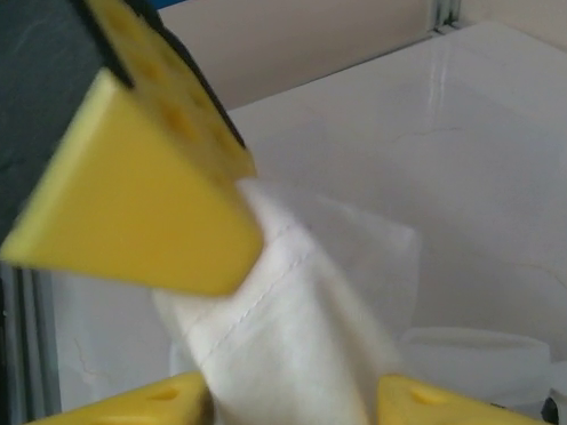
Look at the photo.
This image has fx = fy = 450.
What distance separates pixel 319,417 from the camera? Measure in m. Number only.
0.084

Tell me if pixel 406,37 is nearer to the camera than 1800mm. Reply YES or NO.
YES

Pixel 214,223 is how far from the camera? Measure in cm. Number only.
7.7

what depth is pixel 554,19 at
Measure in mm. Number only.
606

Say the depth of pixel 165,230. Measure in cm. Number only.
7.4

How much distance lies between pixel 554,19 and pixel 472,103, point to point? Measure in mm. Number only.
189

